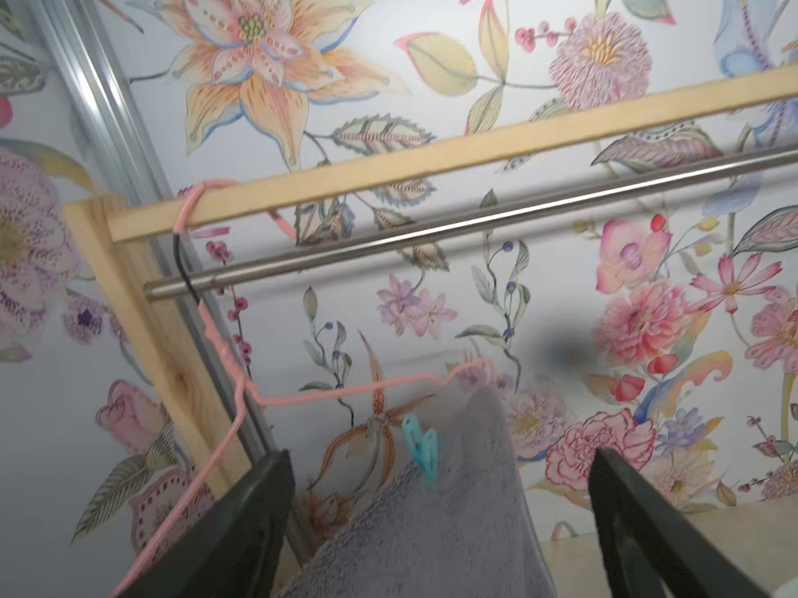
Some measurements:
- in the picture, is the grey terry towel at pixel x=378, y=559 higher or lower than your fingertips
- Lower
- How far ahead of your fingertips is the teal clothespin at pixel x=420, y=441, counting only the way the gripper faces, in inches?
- 5.2 inches
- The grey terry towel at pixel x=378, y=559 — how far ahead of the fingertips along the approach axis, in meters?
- 0.079 meters
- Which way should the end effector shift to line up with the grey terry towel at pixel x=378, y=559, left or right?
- Left
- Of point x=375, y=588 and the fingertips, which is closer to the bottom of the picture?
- Point x=375, y=588
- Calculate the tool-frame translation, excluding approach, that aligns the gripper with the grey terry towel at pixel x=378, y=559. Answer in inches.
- Left 1.7 inches; down 7.8 inches
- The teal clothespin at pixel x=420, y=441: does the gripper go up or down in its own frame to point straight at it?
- Down
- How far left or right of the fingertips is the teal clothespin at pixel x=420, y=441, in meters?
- Left 0.017 meters
